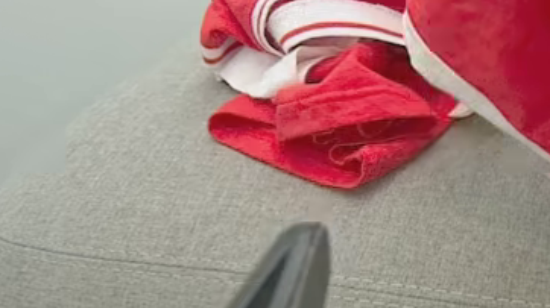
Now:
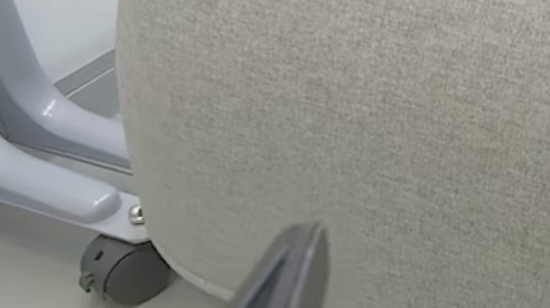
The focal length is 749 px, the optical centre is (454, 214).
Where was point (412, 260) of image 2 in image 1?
out of view
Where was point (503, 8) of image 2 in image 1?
out of view
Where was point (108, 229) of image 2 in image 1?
out of view
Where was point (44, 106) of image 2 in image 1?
out of view
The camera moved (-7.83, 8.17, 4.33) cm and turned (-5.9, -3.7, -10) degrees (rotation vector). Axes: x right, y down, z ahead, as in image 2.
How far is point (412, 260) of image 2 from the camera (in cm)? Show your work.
Match in image 1: out of view, so can't triangulate
Depth by eye: about 34.8 cm
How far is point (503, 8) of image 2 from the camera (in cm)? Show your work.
Match in image 1: out of view, so can't triangulate
Depth by eye: about 28.8 cm
